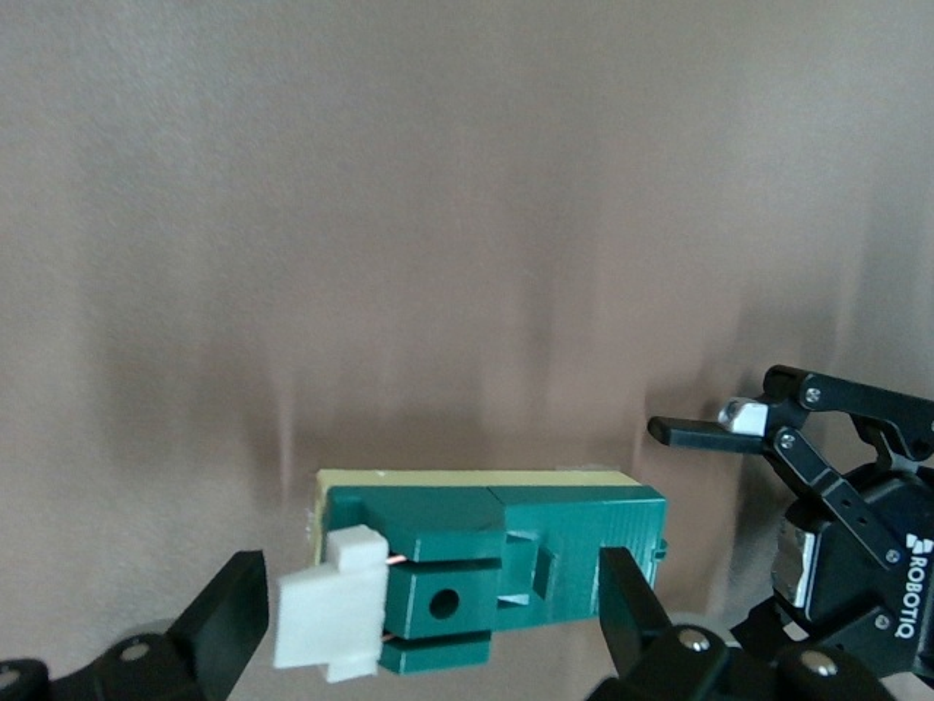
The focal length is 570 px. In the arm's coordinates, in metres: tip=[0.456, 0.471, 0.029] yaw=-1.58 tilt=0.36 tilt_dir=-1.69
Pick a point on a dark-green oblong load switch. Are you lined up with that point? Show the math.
Dark-green oblong load switch: at (501, 554)
Where the gripper would land: (433, 558)
Offset right in the image ≈ 0.016 m
Offset up in the image ≈ 0.005 m
Image right, in the arm's axes = (cos(yaw), sin(yaw)) = (cos(-1.58), sin(-1.58)) = (-0.009, -1.000)
Image up, in the arm's axes = (-sin(yaw), cos(yaw)) = (1.000, -0.009)
Move = offset right × image right + offset up × image up = 0.016 × (-0.009, -1.000) + 0.005 × (1.000, -0.009) = (0.005, -0.016) m
Goal = tip + move = (0.456, 0.471) + (0.005, -0.016) = (0.461, 0.455) m
Length of the move = √(0.005² + (-0.016)²) = 0.017 m
Lined up (within 0.02 m)? 0.017 < 0.02, so yes
